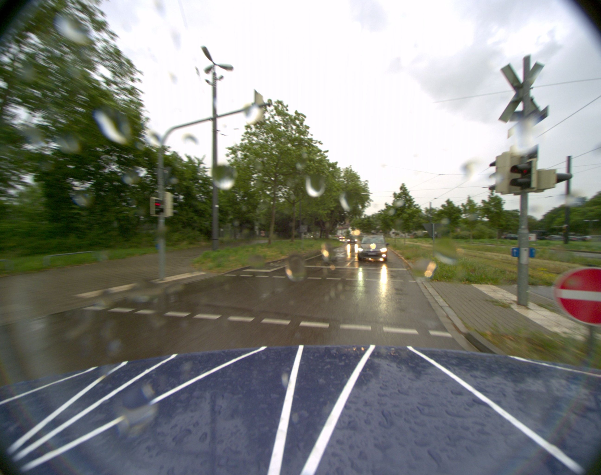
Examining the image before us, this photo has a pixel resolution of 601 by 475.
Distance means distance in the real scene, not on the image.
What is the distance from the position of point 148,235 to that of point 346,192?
33.1 m

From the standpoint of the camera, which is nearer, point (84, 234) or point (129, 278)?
point (129, 278)

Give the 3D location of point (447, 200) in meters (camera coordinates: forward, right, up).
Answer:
(33.89, 23.40, 6.25)

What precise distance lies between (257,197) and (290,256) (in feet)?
43.1

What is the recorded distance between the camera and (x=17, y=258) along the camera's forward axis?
1045 centimetres

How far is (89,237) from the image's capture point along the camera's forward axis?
13.8m

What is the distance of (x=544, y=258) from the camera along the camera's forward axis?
1387 cm

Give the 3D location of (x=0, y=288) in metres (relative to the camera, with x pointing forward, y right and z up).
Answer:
(6.41, -9.15, -1.47)

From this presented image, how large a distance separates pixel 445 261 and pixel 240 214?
27.0 metres

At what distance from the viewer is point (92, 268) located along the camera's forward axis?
954 cm

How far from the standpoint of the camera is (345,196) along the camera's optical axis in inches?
1616

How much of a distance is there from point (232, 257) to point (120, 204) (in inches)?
390

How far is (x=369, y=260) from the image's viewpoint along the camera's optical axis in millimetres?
13283

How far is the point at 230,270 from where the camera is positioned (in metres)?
9.97

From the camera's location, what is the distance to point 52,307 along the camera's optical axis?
507cm

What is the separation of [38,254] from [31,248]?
0.45 m

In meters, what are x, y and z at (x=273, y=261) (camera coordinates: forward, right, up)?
(13.35, -1.81, -1.39)

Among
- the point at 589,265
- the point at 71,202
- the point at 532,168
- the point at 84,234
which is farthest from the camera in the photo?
the point at 84,234

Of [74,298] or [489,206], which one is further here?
[489,206]

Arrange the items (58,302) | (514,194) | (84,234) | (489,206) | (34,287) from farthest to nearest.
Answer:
1. (489,206)
2. (84,234)
3. (34,287)
4. (58,302)
5. (514,194)

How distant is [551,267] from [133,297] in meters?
17.1

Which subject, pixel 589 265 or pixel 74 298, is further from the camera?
pixel 589 265

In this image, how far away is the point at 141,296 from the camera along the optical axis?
609cm
